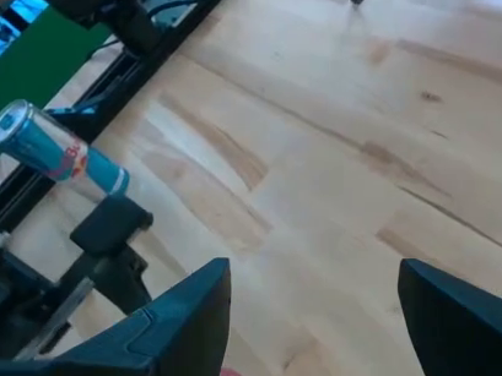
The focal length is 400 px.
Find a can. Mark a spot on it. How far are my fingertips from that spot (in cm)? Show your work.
Where the fingertips would meet: at (325, 281), depth ≈ 10.9 cm
Can: at (26, 134), depth ≈ 36.8 cm
Forward = object depth − fingertip depth = 36.8 − 10.9 = 25.9 cm
Right of the fingertips ≈ -25.3 cm
Down from the fingertips ≈ -9.2 cm
Straight-line distance = √(forward² + right² + down²) = √(25.9² + (-25.3)² + (-9.2)²) = 37.4 cm
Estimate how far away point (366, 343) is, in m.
0.282
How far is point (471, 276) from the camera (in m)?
0.271
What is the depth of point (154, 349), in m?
0.060
